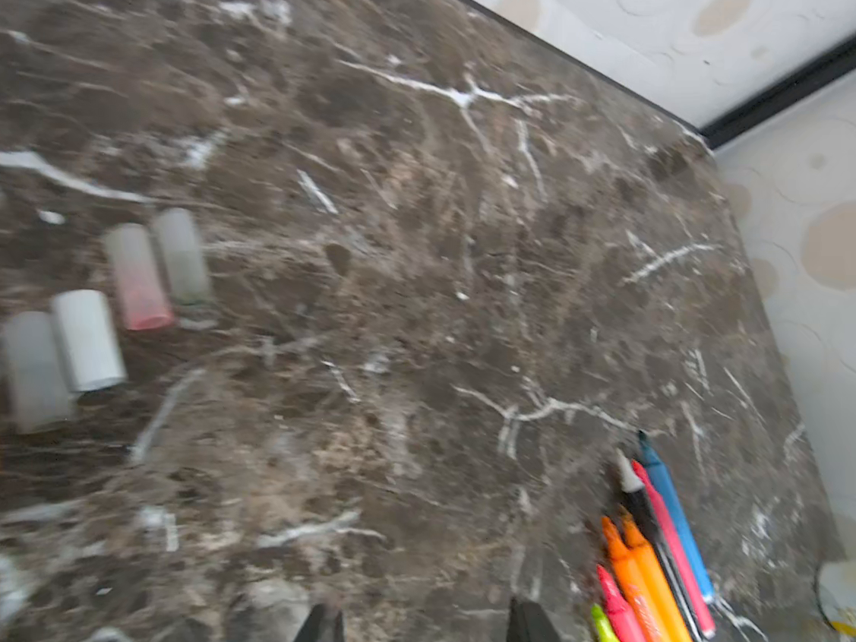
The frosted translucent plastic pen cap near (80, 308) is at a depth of 0.177 metres.
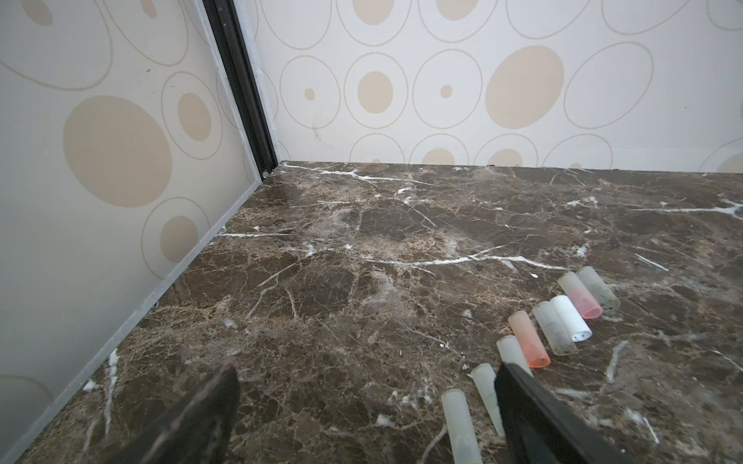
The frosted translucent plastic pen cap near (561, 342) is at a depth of 0.189 metres.
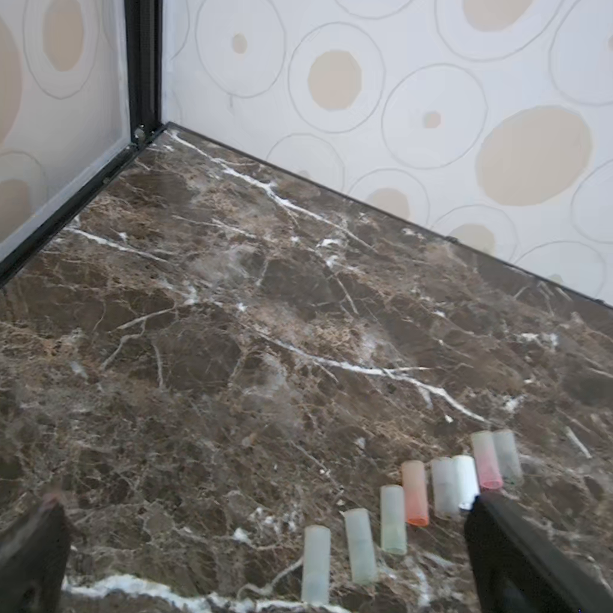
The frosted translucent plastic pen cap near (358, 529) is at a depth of 0.249 metres.
